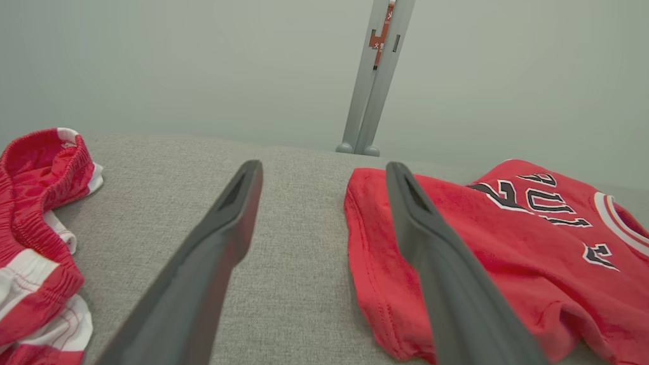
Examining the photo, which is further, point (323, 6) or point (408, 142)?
point (408, 142)

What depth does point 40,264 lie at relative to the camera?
157 mm

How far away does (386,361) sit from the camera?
0.197 metres

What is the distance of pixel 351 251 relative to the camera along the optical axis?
0.257 meters

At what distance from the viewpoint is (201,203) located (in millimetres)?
280

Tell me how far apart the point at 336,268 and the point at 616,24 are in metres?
0.832

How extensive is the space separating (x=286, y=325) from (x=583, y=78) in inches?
33.78

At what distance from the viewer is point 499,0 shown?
1.929 ft

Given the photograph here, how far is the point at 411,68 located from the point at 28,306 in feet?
2.228

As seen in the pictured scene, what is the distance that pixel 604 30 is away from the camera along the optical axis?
63.7 centimetres

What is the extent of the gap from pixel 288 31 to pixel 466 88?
410mm

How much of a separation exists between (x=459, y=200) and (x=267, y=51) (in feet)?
1.609

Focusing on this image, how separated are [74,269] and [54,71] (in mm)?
633

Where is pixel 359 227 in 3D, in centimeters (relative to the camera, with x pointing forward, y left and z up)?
(27.4, -3.0, -3.9)

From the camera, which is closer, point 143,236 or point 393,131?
point 143,236

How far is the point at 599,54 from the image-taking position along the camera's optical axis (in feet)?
2.185

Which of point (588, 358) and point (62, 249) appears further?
point (588, 358)

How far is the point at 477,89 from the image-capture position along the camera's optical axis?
690 millimetres

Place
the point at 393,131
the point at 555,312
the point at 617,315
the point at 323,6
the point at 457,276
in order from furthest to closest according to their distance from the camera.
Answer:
the point at 393,131 > the point at 323,6 > the point at 617,315 > the point at 555,312 > the point at 457,276

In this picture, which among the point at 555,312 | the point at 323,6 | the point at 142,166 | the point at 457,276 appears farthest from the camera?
the point at 323,6

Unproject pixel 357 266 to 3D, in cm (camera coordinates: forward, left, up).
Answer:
(23.4, -2.4, -6.1)

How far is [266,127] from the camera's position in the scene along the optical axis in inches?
27.45

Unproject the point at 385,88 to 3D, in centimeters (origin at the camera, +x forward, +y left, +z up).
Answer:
(67.4, -13.5, 20.7)
